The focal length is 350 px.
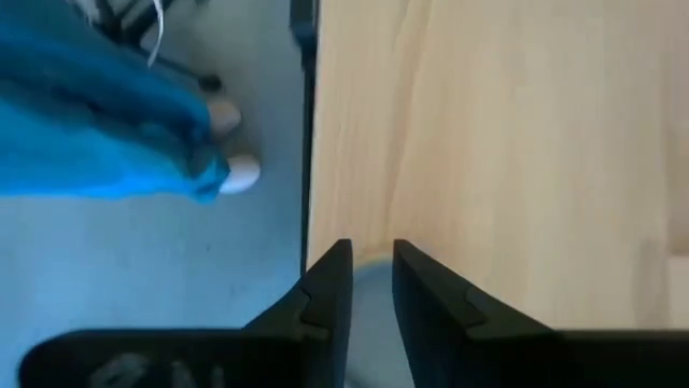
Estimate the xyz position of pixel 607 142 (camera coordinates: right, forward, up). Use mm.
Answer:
(246, 323, 46)

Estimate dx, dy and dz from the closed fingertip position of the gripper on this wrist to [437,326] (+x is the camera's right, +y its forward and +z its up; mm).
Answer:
(8, -41, -8)

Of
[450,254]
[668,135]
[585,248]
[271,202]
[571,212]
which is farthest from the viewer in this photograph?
[271,202]

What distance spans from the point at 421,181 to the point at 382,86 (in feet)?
0.215

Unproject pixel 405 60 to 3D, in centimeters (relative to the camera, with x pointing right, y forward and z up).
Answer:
(3.9, 22.4, 8.4)

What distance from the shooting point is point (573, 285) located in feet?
0.821

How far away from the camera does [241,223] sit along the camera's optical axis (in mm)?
1218

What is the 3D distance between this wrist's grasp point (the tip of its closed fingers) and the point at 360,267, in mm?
113

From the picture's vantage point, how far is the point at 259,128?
122.6cm

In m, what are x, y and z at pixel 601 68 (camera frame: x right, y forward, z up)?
(0.231, 0.311, 0.112)

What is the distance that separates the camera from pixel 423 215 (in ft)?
0.712

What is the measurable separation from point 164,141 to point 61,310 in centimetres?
83.3

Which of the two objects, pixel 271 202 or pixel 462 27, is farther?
pixel 271 202

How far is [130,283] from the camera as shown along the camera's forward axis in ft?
4.117

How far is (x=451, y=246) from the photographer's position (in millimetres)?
214

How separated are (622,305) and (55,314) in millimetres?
1657

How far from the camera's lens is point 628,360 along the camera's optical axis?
0.035 meters

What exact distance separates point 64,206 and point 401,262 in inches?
62.45

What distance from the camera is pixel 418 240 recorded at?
8.53 inches

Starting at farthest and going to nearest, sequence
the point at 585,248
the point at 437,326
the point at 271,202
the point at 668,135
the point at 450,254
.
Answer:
the point at 271,202 → the point at 668,135 → the point at 585,248 → the point at 450,254 → the point at 437,326

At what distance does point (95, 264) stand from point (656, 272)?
60.68 inches

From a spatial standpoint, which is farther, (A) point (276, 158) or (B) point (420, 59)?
(A) point (276, 158)

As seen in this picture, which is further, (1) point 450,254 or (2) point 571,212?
(2) point 571,212

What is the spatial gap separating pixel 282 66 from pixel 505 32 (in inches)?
44.11

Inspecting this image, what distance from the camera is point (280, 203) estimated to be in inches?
47.65

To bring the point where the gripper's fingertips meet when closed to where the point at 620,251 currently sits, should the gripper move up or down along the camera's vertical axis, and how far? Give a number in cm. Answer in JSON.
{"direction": "down", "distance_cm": 3.9}

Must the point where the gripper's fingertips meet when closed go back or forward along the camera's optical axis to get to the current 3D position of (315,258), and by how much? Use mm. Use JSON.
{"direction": "forward", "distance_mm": 112}
